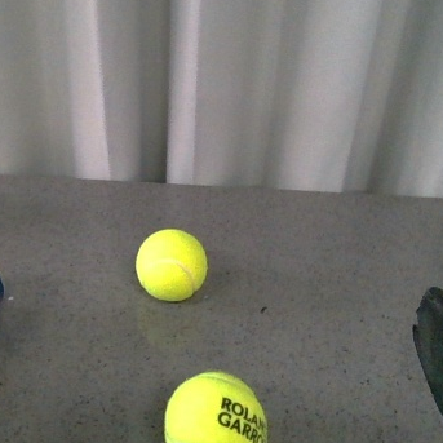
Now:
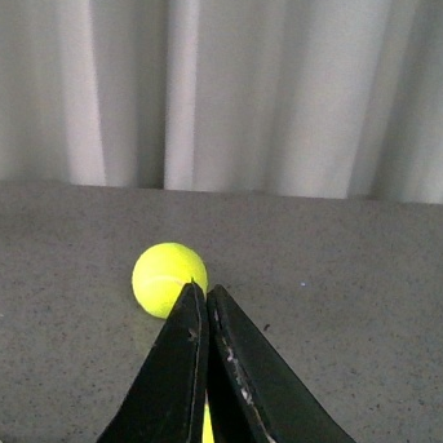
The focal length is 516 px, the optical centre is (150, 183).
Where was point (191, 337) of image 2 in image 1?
on the gripper
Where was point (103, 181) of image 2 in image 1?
[108, 175]
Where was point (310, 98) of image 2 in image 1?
[306, 95]
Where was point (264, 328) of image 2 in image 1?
[261, 310]
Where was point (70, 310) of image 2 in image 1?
[77, 293]
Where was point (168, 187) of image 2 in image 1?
[170, 181]
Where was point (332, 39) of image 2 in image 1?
[327, 38]
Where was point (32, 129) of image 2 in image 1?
[40, 126]
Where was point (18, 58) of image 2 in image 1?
[27, 57]
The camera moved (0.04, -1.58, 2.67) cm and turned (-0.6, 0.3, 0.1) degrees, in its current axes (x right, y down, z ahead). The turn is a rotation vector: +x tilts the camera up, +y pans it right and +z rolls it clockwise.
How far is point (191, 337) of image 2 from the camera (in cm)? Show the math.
In image 1: it moves with the camera, so can't triangulate
Depth: about 8.2 cm
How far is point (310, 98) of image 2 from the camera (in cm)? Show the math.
In image 1: (306, 95)
Lens distortion: small
Without the rotation = (306, 95) rotated by (0.6, -0.3, -0.1) degrees = (303, 89)
Disparity in y = 89 - 98 = -9 px, too small to triangulate
Depth: about 60.6 cm
